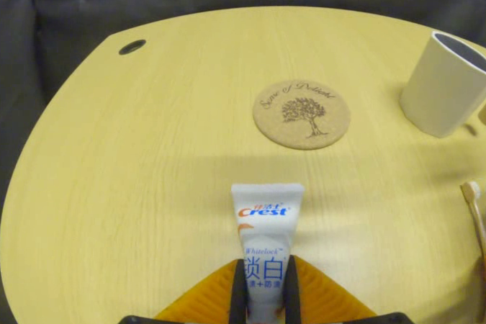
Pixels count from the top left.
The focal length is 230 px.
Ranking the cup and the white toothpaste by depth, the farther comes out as the cup.
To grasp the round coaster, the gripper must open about 9.2 cm.
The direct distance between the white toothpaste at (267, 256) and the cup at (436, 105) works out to 21.6 cm.
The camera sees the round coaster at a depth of 21.4 cm.
